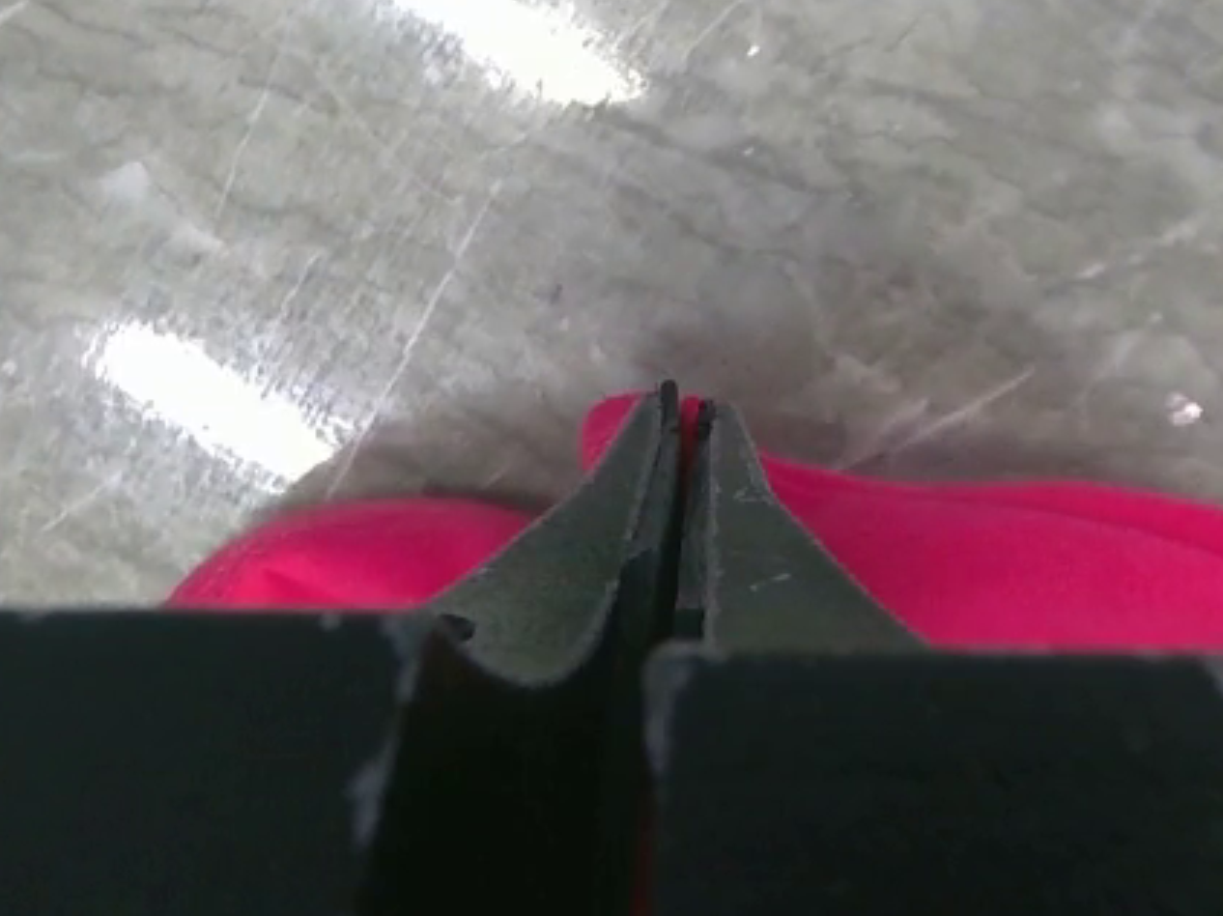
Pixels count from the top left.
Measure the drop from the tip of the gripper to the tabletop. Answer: 66mm.
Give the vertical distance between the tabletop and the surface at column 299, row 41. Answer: 0mm.
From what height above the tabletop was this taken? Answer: 212mm.
